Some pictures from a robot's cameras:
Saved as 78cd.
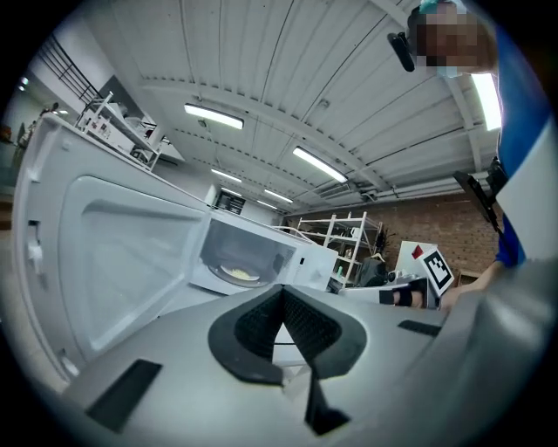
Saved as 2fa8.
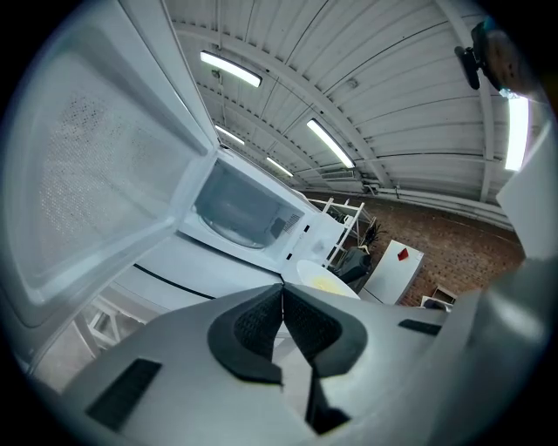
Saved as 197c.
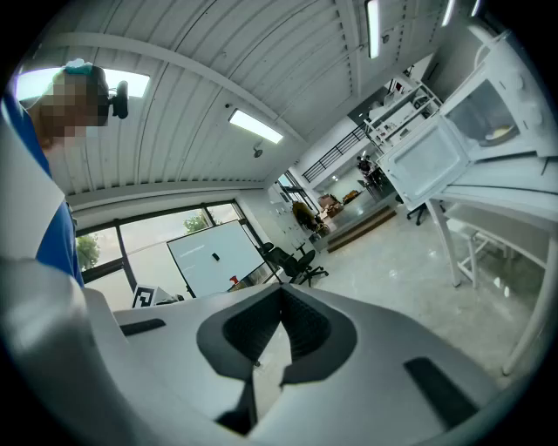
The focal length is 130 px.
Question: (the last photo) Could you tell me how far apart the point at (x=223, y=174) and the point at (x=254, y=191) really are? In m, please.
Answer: The distance is about 1.119 m.

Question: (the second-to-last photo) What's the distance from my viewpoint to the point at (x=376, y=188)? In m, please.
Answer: I'd say 2.483 m.

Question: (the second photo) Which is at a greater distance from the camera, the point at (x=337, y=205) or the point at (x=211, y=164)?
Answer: the point at (x=337, y=205)

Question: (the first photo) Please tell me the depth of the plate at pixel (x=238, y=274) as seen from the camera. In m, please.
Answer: It's roughly 0.434 m from the lens.

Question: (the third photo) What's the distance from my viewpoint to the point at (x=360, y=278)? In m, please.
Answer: It's about 1.421 m away.

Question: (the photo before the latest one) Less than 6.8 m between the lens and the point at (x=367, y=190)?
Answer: Yes.

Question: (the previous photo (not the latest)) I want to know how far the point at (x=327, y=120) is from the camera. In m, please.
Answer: Approximately 1.972 m.

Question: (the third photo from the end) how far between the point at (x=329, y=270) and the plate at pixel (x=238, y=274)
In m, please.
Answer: ~0.313 m

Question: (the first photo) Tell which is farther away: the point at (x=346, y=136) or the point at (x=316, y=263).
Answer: The more distant is the point at (x=346, y=136).

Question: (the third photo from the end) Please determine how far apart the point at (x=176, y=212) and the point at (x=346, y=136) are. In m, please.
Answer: I'd say 2.505 m.

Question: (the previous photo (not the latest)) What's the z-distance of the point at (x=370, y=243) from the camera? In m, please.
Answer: Maybe 2.176 m.

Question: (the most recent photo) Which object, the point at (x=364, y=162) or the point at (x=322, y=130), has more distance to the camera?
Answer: The farther one is the point at (x=364, y=162).

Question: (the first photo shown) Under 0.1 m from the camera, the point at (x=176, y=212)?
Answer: No.

